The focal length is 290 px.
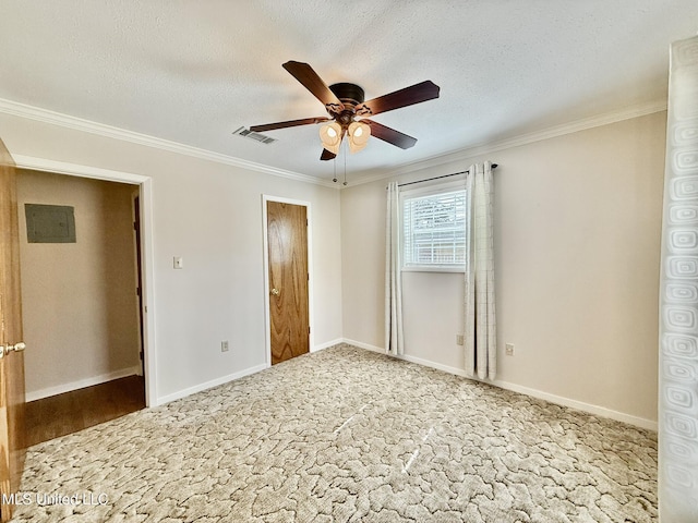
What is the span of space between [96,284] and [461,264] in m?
4.27

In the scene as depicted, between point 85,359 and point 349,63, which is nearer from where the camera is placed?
point 349,63

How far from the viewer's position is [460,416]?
2518 mm

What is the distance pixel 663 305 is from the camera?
1.38 metres

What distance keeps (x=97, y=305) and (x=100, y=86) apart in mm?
2615

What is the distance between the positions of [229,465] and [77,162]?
8.74 feet

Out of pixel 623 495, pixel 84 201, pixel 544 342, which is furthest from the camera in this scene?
pixel 84 201

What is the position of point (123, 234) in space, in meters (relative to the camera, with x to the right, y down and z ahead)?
(-2.80, -0.33, 3.61)

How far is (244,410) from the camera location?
2680 millimetres

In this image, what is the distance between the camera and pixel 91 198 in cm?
336

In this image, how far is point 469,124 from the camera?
8.47 feet

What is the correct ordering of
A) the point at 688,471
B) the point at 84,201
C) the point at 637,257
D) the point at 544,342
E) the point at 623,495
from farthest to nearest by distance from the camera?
the point at 84,201, the point at 544,342, the point at 637,257, the point at 623,495, the point at 688,471

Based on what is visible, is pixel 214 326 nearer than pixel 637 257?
No

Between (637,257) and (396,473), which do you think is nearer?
(396,473)

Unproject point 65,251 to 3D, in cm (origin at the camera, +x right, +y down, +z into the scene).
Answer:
(-313, -11, 321)

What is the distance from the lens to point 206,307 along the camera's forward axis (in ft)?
10.4

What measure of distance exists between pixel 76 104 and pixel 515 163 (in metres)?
3.75

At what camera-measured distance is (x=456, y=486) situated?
5.82 ft

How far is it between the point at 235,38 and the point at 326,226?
302 centimetres

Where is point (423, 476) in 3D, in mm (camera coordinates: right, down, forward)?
(477, 1375, 1853)

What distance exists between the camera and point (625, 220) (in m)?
2.35

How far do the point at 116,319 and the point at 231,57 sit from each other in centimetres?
346

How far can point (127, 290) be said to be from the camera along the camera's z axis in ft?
11.9
